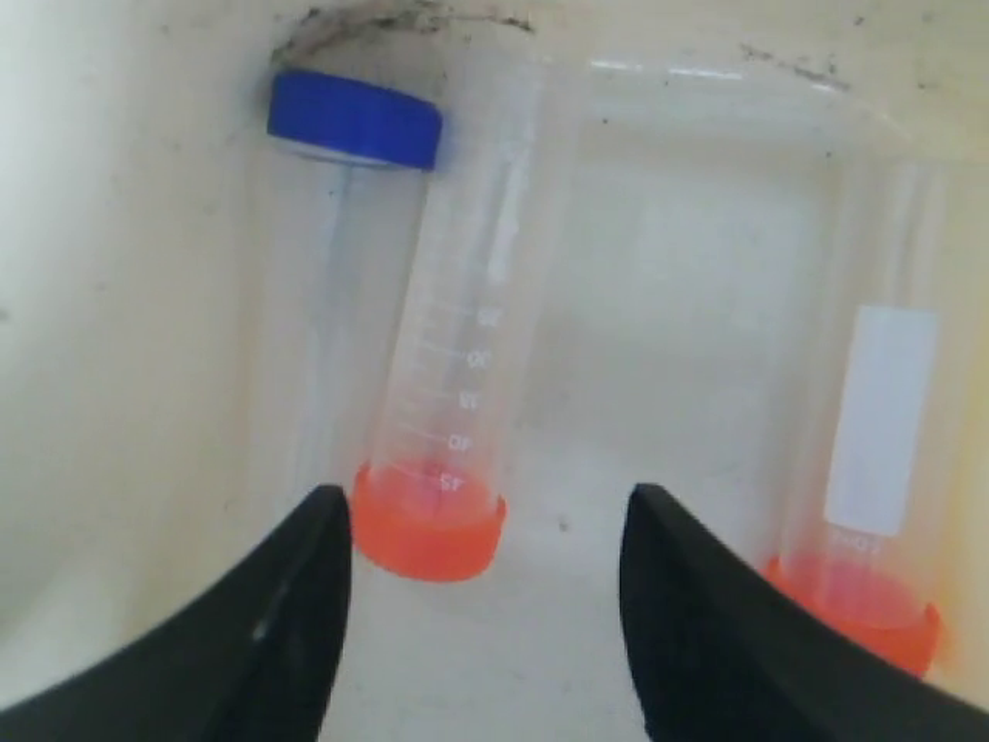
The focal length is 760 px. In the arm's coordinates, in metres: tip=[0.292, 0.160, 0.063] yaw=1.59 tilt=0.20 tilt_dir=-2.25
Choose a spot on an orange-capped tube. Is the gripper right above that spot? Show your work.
Orange-capped tube: at (430, 534)
Spot straight below the gripper: (524, 423)
Offset right in the image ≈ -0.016 m
Offset up in the image ≈ -0.017 m
Image right, in the arm's axes = (cos(yaw), sin(yaw)) = (cos(1.59), sin(1.59)) = (-0.019, 1.000)
Image up, in the arm's axes = (-sin(yaw), cos(yaw)) = (-1.000, -0.019)
Move = offset right × image right + offset up × image up = -0.016 × (-0.019, 1.000) + (-0.017) × (-1.000, -0.019) = (0.017, -0.016) m
Target = tip + move = (0.292, 0.160) + (0.017, -0.016) = (0.309, 0.144) m
Distance to move = √(0.017² + (-0.016)²) = 0.023 m
Lined up (within 0.02 m)? 0.023 ≥ 0.02, so no
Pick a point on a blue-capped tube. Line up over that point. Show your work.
Blue-capped tube: at (356, 121)
Spot straight below the gripper: (524, 423)
Offset right in the image ≈ -0.031 m
Offset up in the image ≈ 0.066 m
Image right, in the arm's axes = (cos(yaw), sin(yaw)) = (cos(1.59), sin(1.59)) = (-0.019, 1.000)
Image up, in the arm's axes = (-sin(yaw), cos(yaw)) = (-1.000, -0.019)
Move = offset right × image right + offset up × image up = -0.031 × (-0.019, 1.000) + 0.066 × (-1.000, -0.019) = (-0.065, -0.032) m
Target = tip + move = (0.292, 0.160) + (-0.065, -0.032) = (0.227, 0.128) m
Distance to move = √((-0.065)² + (-0.032)²) = 0.072 m
Already lined up (within 0.02 m)? 0.072 ≥ 0.02, so no
